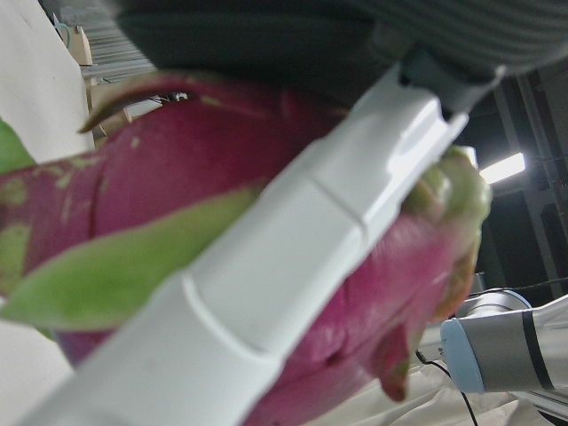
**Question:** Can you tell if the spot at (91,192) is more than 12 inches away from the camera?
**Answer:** no

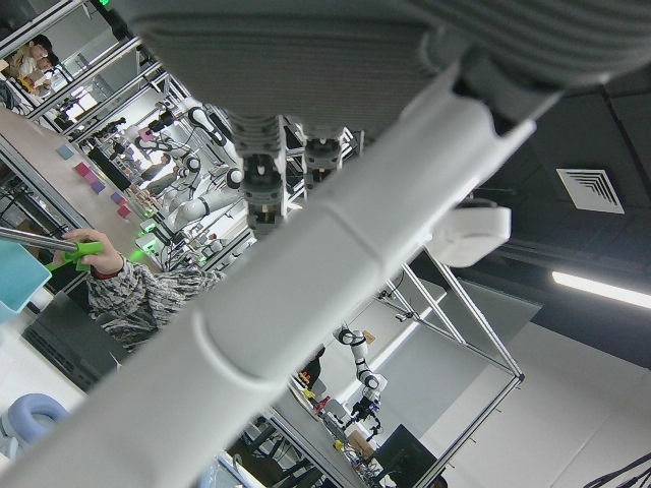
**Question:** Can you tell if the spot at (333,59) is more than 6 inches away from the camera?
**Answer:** no

